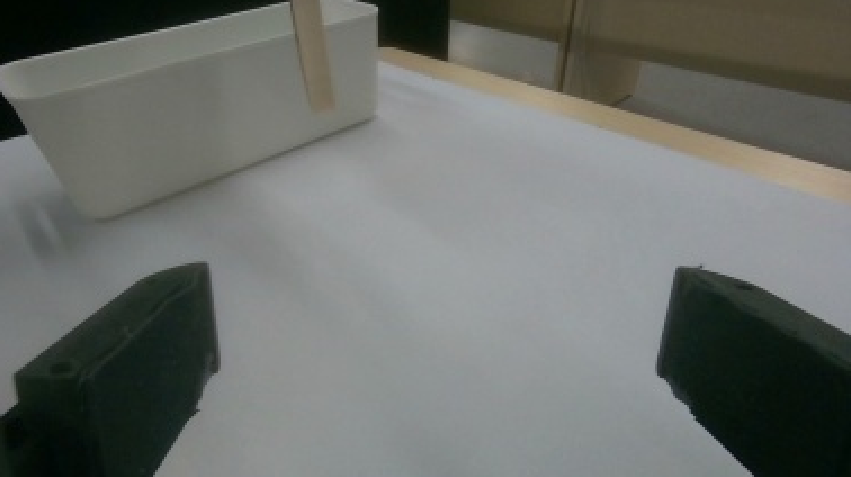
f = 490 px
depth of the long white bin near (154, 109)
0.329 meters
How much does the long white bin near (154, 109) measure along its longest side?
0.256 meters
